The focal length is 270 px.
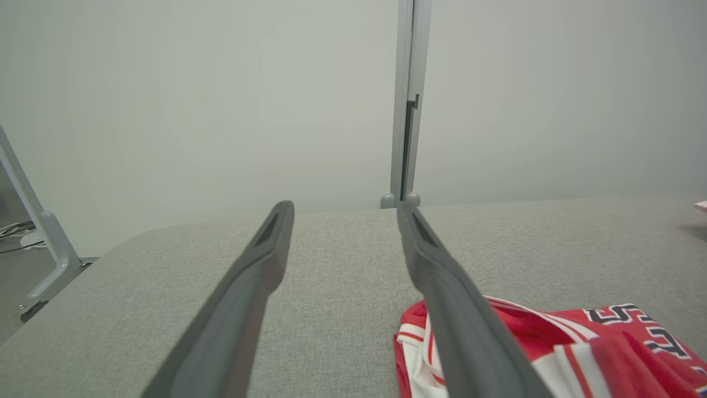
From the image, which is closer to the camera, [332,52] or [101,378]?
[101,378]

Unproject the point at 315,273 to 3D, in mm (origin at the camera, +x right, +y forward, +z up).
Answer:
(-42, 305, -98)

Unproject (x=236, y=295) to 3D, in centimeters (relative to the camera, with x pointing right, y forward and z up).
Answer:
(-2.7, 6.2, -2.5)

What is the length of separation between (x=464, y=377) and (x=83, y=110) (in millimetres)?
936

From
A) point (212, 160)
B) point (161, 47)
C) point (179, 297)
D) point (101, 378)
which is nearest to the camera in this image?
point (101, 378)

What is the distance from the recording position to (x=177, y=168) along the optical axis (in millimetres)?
716

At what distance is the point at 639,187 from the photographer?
76.7 cm

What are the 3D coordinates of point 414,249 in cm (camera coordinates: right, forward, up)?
(1.9, 8.4, -1.9)

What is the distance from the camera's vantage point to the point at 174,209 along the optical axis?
77.0 centimetres

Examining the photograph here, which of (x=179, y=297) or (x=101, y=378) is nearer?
(x=101, y=378)

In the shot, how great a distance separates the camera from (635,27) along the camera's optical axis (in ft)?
1.94

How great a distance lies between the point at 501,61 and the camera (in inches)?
24.46

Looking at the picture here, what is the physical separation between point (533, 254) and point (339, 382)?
26.4 centimetres

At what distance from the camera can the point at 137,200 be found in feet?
2.48

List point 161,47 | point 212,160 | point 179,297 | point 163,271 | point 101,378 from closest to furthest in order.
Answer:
point 101,378, point 179,297, point 163,271, point 161,47, point 212,160

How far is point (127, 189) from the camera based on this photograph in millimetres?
740

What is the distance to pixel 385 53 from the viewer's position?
0.61 meters

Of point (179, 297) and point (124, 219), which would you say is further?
point (124, 219)

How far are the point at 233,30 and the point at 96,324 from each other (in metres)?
0.58

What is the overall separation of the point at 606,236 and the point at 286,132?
25.02 inches

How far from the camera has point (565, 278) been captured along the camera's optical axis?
10.93 inches

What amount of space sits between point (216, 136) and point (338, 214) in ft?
1.45

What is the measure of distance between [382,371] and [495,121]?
2.173 ft
